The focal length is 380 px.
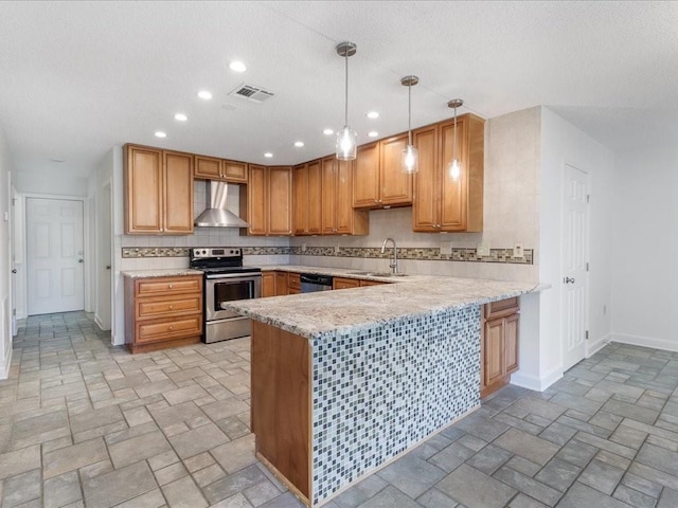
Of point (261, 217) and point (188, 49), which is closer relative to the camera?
point (188, 49)

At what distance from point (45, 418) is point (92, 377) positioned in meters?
0.84

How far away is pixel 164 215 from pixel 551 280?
425 cm

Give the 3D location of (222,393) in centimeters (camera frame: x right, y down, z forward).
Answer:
(-95, 114, 308)

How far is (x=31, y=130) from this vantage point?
3.74 m

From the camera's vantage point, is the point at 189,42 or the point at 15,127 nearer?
the point at 189,42

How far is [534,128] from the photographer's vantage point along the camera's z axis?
312 cm

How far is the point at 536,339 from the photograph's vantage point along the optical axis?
3137 millimetres

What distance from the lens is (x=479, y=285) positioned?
3010 mm

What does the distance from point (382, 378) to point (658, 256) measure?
4257 millimetres

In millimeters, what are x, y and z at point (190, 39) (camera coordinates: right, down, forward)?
(-823, -1186, 2076)

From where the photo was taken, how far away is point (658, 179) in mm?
4363

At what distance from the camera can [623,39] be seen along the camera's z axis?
205cm

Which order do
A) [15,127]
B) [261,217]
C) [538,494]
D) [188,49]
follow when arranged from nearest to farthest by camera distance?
[538,494] → [188,49] → [15,127] → [261,217]

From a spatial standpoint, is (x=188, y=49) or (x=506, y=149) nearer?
(x=188, y=49)

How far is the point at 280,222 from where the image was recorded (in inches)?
222

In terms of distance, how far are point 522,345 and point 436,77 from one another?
2.28 meters

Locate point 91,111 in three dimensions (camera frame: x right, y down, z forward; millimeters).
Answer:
(-2120, -1221, 3219)

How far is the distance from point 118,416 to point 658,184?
19.3 feet

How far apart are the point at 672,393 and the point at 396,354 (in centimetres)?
266

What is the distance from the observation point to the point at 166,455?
7.16 ft

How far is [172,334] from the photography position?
14.4 ft

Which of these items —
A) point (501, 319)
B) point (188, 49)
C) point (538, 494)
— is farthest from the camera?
point (501, 319)
